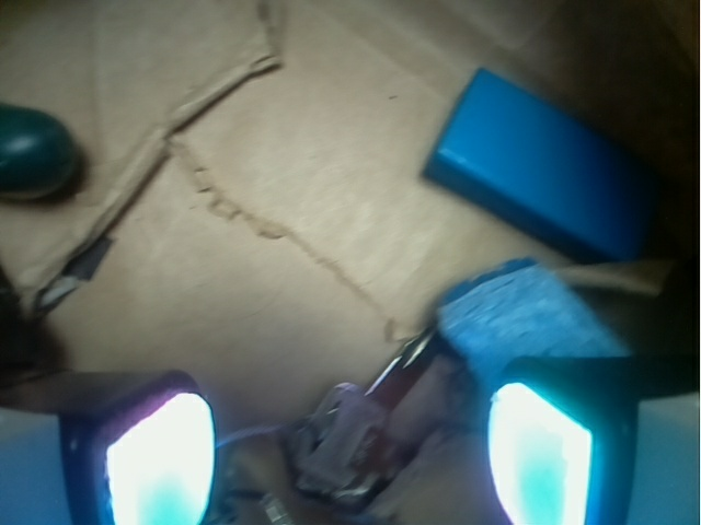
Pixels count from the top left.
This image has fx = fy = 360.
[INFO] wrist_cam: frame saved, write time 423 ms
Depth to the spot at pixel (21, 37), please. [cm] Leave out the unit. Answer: 10.6
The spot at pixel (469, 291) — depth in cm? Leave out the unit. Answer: 9.1
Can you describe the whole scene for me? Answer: A creased, torn brown surface that looks like cardboard fills most of the view, with a smooth blue block and a rough light blue piece on the right. A dark green rounded object sits at the left edge, and some crumpled, shiny bits lie near the bottom. Two gripper fingers with brightly glowing pads reach in from the lower corners.
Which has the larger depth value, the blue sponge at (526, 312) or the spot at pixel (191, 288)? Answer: spot at pixel (191, 288)
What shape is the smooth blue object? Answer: It is a rectangular block.
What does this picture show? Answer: It shows a gripper's view of a worn brown surface with blue objects, a dark green rounded object and some crumpled scraps on it.
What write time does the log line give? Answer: 423 ms
